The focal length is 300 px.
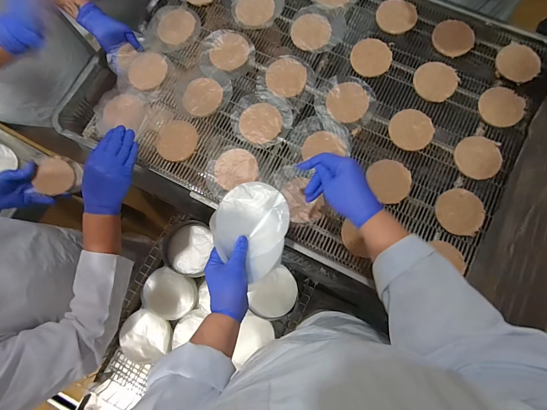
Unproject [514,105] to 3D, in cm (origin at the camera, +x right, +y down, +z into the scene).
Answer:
(47.9, -19.9, 59.0)

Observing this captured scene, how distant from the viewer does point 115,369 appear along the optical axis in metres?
0.81

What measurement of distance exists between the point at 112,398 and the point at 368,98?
3.192ft

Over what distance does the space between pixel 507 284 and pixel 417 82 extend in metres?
0.41

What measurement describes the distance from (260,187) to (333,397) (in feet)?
1.11

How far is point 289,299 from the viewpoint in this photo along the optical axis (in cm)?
77.2

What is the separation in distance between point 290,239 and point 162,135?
33.5 centimetres

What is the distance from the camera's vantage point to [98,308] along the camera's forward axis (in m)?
0.51

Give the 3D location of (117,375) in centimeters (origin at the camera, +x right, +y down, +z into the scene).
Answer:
(-42.4, 46.5, 80.6)

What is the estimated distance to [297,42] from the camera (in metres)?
0.64

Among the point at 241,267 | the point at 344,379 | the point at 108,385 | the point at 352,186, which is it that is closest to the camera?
the point at 344,379

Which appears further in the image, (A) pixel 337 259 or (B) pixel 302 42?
(B) pixel 302 42

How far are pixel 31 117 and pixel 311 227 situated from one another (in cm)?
90.5

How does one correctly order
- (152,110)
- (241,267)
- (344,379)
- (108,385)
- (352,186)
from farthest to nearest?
(108,385) → (152,110) → (241,267) → (352,186) → (344,379)

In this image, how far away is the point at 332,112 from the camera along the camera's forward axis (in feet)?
1.99

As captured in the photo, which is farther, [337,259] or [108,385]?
[108,385]

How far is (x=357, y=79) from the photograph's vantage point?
2.029ft

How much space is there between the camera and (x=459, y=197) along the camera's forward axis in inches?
22.02

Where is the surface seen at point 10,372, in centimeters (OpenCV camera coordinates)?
(-36.2, 23.1, 40.9)

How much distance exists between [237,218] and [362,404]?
1.105 feet

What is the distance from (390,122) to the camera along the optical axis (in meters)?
0.59

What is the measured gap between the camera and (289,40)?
2.115 feet

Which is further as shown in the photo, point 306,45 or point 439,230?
point 306,45
